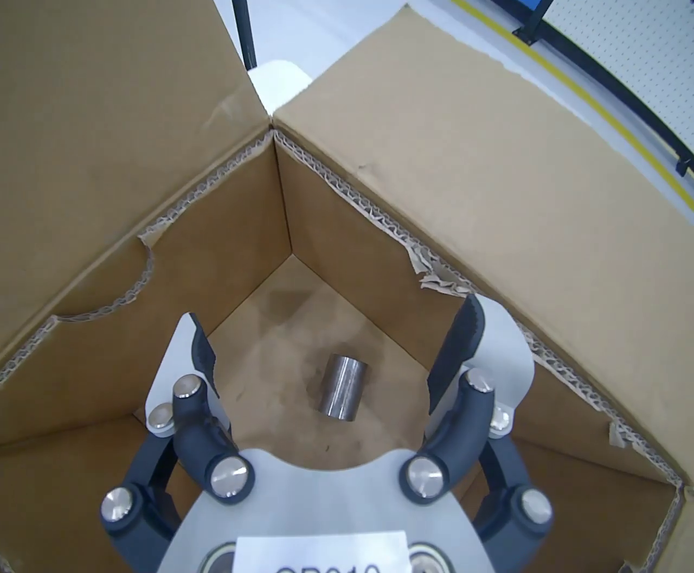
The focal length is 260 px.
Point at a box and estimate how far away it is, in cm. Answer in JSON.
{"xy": [445, 161], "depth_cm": 13.6}
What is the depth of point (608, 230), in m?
0.130
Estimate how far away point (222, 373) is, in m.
0.243
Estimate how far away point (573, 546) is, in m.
0.144
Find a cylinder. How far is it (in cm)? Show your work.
Pixel: (342, 385)
Edge pixels: (334, 418), (349, 357)
Span in the image = sqrt((349 - 334)**2 + (418 - 357)**2) = 63 px
Actual span ~ 5.0 cm
Distance from the camera = focal length * actual span / span in the image = 260 * 5.0 / 63 = 20.6 cm
